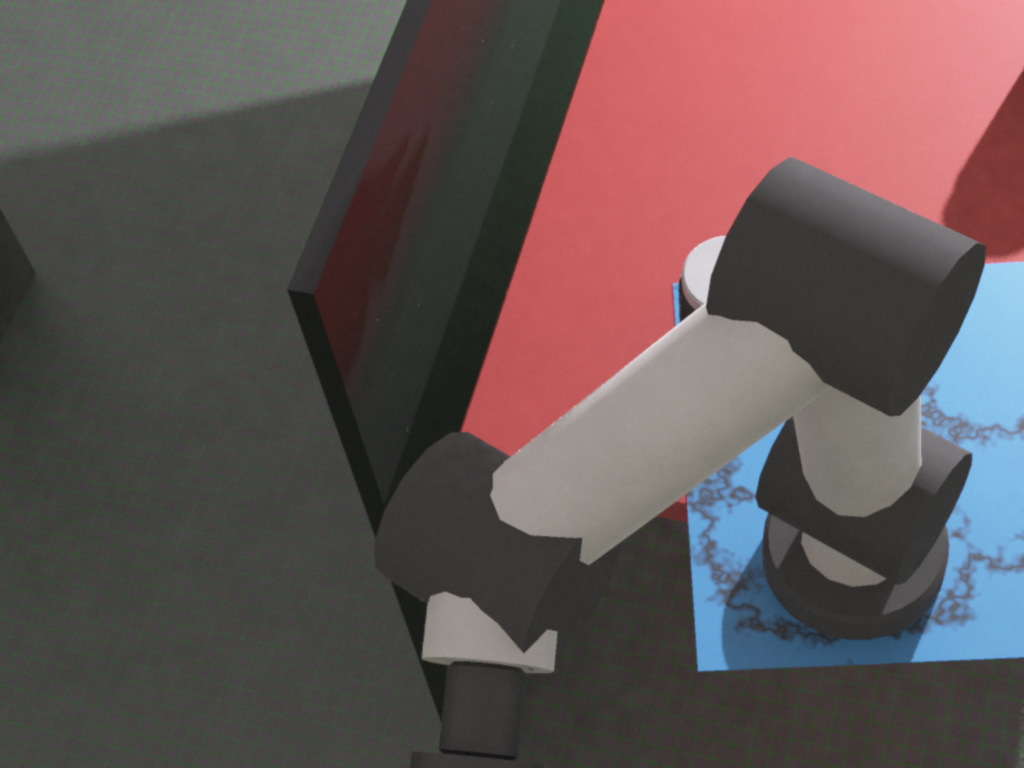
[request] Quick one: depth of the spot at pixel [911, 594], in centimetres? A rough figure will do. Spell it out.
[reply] One hundred twenty-five centimetres
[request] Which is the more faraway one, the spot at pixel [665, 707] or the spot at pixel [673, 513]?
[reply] The spot at pixel [665, 707]
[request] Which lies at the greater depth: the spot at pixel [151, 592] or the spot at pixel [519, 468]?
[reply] The spot at pixel [151, 592]
